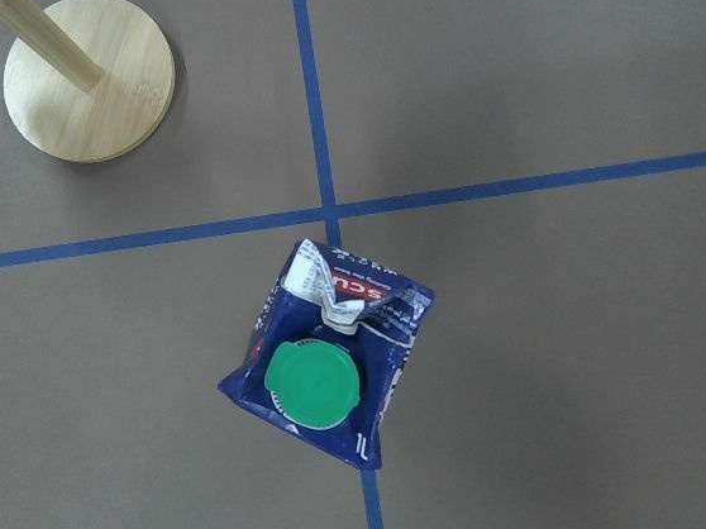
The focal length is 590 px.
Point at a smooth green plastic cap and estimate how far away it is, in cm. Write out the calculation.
Position in the image: (313, 377)
Edge pixels: (265, 384), (358, 384)
Size in the image = 358 - 265 = 93 px
Real size ≈ 3.5 cm
Depth = focal length · real size / size in the image = 590 · 3.5 / 93 = 22.2 cm
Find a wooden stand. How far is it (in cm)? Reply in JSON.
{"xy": [91, 101], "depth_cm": 43.0}
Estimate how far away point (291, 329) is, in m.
0.225
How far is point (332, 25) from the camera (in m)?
0.440
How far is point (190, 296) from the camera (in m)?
0.422
